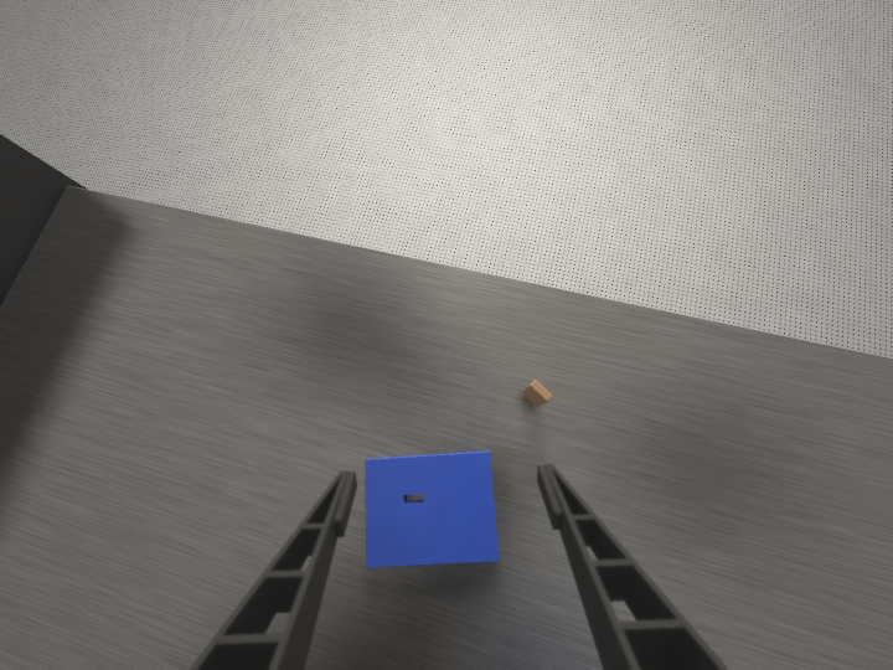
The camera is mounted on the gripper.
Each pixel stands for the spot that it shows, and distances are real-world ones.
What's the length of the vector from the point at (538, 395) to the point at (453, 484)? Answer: around 105 mm
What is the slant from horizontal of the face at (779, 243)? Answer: around 0°
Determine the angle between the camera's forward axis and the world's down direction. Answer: around 16°
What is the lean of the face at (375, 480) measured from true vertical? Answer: around 90°
